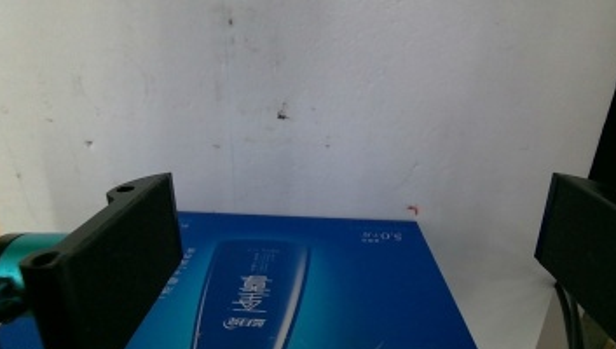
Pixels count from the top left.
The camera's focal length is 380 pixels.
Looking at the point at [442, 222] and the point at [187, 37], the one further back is the point at [442, 222].
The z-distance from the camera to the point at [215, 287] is 9.1 inches.
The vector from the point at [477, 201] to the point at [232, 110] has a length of 8.5 inches.
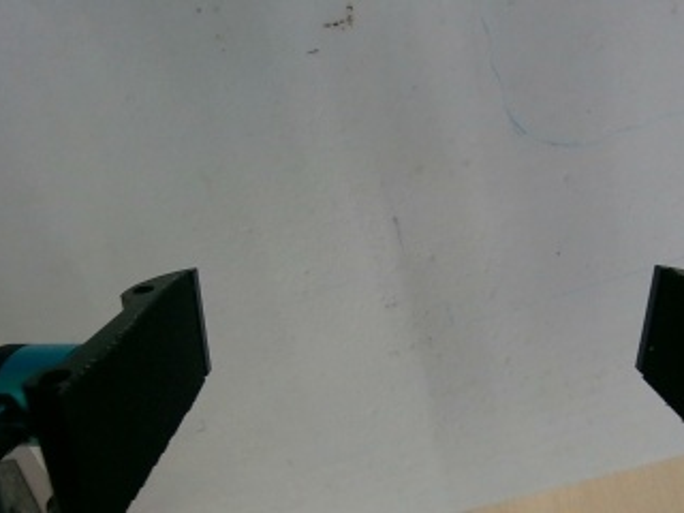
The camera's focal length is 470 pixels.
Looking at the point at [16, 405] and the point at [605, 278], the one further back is the point at [605, 278].
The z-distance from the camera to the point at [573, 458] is 10.4 inches.
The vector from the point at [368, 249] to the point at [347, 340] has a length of 2.1 inches.
